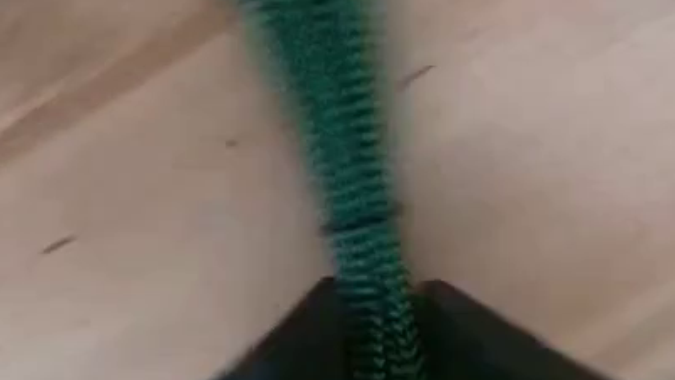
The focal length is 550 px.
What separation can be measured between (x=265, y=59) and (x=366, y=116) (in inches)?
0.87

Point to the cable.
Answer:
(330, 125)

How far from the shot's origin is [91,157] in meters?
0.106

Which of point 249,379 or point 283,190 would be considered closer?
point 249,379

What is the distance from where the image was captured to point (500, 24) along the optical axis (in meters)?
0.102

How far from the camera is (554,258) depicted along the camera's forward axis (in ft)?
0.345

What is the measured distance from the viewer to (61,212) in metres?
0.107

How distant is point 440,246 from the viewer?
105 mm

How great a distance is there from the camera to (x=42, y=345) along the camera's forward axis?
0.109 metres

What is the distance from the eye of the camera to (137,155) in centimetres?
10.5

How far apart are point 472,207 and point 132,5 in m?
0.075

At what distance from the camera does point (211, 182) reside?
0.346ft

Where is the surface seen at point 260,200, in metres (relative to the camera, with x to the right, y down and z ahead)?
(-0.015, 0.002, 0.106)

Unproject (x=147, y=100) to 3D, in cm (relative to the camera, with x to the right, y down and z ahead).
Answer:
(-3.6, -1.7, 10.5)

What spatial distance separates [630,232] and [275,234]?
0.069 m

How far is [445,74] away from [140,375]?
0.085 meters

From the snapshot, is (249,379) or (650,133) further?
(650,133)
